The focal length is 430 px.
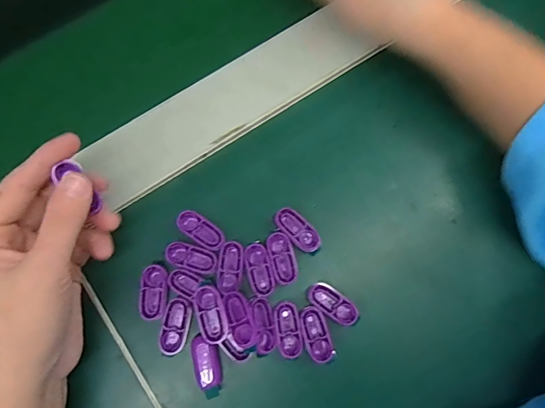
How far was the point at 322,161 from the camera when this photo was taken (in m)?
0.303

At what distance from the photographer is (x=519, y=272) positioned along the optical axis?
10.93 inches

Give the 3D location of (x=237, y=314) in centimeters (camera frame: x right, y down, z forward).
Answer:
(-2.1, 6.7, 26.2)

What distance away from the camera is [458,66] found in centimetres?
26.9

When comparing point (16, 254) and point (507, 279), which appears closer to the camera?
point (16, 254)

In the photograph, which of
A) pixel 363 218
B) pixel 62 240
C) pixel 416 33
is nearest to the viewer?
pixel 62 240

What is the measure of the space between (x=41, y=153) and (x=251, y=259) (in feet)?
0.444

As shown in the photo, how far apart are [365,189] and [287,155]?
6.0 cm

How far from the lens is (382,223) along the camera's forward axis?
0.979ft

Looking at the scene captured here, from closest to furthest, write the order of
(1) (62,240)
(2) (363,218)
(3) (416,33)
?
(1) (62,240), (3) (416,33), (2) (363,218)

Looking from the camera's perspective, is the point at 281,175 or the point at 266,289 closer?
the point at 266,289

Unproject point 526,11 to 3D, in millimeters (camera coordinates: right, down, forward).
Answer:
(214, -162, 362)

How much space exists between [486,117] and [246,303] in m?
0.196

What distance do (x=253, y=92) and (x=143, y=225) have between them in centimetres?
12.1

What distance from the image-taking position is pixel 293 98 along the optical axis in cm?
30.2

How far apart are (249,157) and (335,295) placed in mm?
111

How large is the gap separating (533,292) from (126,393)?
10.31 inches

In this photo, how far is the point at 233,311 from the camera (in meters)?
0.263

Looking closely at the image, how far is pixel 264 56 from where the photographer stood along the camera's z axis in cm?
30.4

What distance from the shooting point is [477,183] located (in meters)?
0.293

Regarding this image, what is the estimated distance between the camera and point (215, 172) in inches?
11.81

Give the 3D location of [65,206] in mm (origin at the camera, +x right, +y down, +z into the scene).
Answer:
(-106, 1, 220)

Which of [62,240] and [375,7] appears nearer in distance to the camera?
[62,240]
